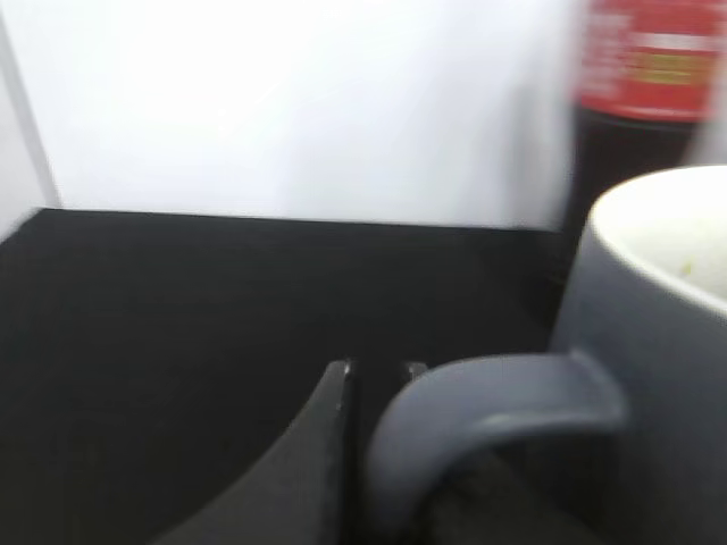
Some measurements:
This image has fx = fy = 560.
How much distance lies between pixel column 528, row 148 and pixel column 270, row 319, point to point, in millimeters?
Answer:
188
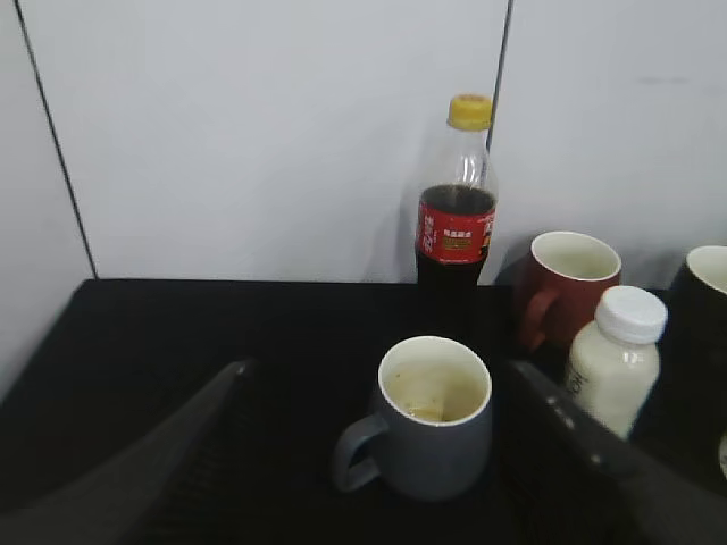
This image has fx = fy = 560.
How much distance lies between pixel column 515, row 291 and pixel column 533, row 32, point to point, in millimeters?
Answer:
232
